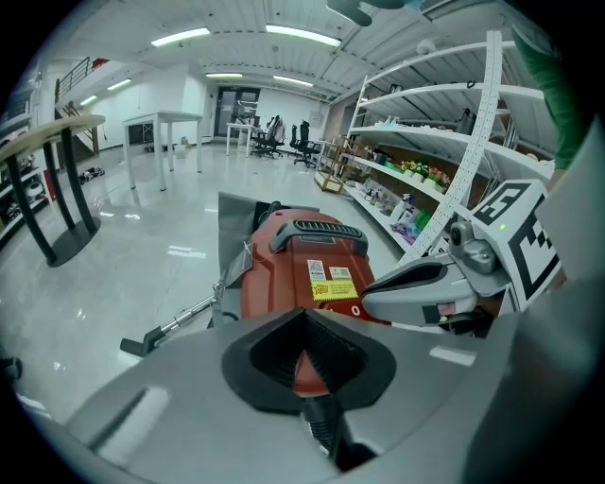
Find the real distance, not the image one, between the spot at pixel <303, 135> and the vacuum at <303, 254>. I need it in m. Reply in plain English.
My estimate is 4.16 metres.
